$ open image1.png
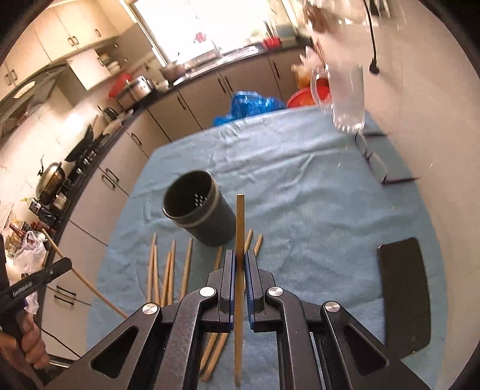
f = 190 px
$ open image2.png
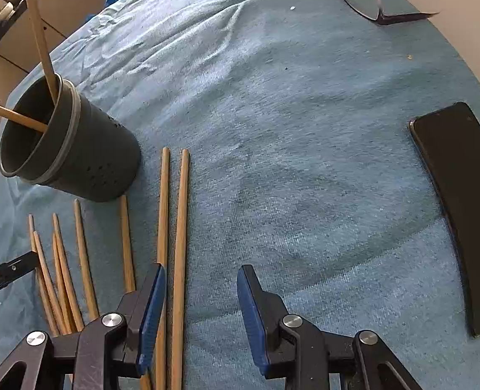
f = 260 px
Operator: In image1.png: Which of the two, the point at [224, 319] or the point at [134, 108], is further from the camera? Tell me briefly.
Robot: Probably the point at [134, 108].
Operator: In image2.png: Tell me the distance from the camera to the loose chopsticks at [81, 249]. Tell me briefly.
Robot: Approximately 200 millimetres.
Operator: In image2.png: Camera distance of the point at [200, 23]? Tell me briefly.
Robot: I'd say 239 millimetres.
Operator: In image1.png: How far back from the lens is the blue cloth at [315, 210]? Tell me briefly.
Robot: Somewhere near 265 millimetres.
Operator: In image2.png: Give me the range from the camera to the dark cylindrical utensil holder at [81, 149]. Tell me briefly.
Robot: Around 147 millimetres.
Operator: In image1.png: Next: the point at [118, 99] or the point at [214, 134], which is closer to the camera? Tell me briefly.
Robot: Pretty sure it's the point at [214, 134].
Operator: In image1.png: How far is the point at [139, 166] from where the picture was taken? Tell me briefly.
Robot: That's 1242 millimetres.
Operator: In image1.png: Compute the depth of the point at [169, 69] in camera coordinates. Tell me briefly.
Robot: Estimated at 1270 millimetres.
